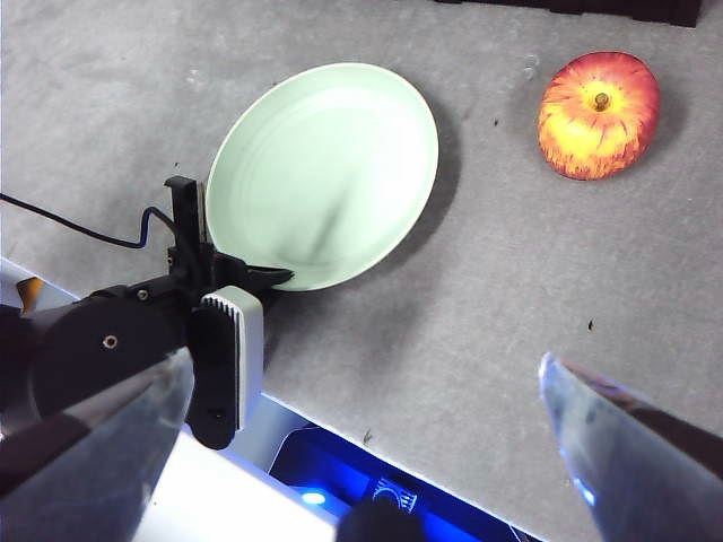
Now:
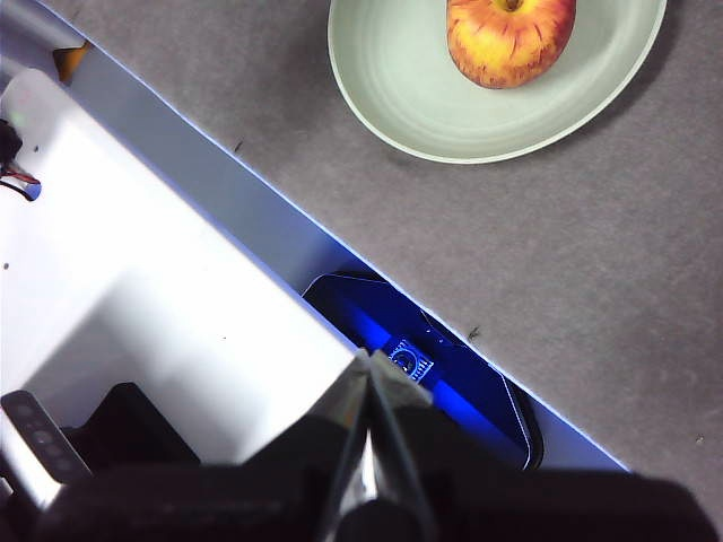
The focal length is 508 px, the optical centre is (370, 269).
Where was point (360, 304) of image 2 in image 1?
[334, 452]
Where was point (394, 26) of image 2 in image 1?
[260, 206]
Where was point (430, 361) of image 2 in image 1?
[413, 495]
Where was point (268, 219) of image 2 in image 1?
hidden
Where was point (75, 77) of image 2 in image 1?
[39, 302]
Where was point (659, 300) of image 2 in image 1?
[499, 367]
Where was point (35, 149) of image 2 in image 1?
out of view
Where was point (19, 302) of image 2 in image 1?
out of view
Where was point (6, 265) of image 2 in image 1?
out of view
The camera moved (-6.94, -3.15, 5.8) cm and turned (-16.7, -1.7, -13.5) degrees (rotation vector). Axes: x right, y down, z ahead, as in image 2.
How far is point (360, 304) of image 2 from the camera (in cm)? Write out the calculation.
Match in image 1: (334, 452)
Lens distortion: small
Without the rotation = (334, 452) rotated by (16.7, 1.7, 13.5) degrees = (328, 287)
Shift in x = 328 - 360 = -32 px
Pixels from centre = 328 - 370 = -42 px
Depth = (focal length * move right - pixels from centre * move ahead) / shift = (508 * (-6.94) - (-42) * 5.8) / (-32) = (-3525.52 - (-243.6)) / (-32) = -3281.92 / (-32) = 102.6 cm
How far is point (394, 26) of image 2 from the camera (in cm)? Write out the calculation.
Match in image 1: (260, 206)
Lens distortion: small
Without the rotation = (260, 206) rotated by (16.7, 1.7, 13.5) degrees = (304, 22)
Shift in x = 304 - 394 = -90 px
Pixels from centre = 304 - 370 = -66 px
Depth = (focal length * move right - pixels from centre * move ahead) / shift = (508 * (-6.94) - (-66) * 5.8) / (-90) = (-3525.52 - (-382.8)) / (-90) = -3142.72 / (-90) = 34.9 cm
